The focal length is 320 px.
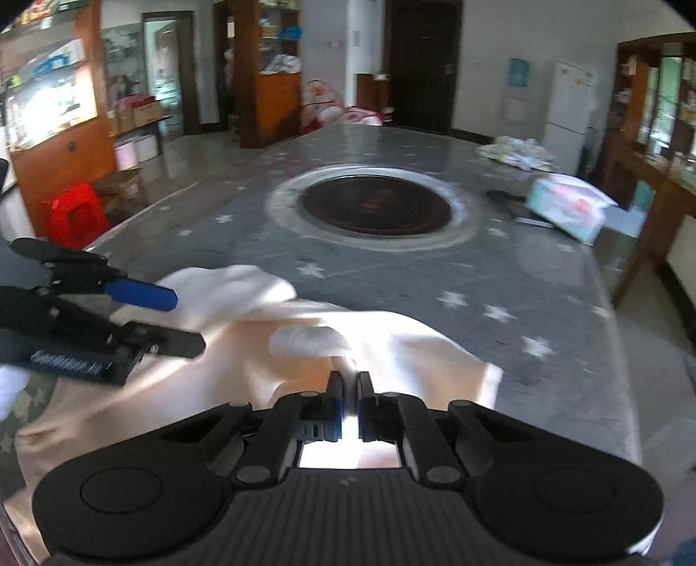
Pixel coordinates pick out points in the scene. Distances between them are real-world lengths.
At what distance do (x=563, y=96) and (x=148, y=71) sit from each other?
5447mm

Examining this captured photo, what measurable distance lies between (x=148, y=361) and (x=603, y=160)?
176.18 inches

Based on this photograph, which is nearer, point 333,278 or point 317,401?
point 317,401

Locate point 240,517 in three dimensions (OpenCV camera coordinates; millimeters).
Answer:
(-18, 36, 43)

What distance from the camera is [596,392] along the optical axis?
0.21m

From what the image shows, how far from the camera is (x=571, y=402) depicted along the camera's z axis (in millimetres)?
206

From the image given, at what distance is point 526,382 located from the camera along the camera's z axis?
224mm

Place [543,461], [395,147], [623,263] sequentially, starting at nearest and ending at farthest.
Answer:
[543,461] < [395,147] < [623,263]

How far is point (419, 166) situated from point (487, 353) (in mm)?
483

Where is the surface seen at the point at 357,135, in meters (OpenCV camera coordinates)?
(0.027, -0.458, 0.810)

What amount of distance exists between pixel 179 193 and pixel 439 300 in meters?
0.48

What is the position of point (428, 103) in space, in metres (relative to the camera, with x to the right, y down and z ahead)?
(1.083, -2.654, 3.660)

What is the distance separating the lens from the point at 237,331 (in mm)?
210

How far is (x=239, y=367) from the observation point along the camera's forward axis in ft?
0.65

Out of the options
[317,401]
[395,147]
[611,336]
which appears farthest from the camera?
[395,147]

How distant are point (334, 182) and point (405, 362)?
1.338 ft

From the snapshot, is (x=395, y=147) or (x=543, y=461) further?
(x=395, y=147)

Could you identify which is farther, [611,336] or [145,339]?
[611,336]

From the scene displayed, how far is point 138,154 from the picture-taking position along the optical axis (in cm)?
299.0

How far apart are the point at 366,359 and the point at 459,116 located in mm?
4441

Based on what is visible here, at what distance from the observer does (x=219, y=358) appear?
0.20 m

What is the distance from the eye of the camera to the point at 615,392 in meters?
0.21

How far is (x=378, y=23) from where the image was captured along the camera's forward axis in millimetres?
3058
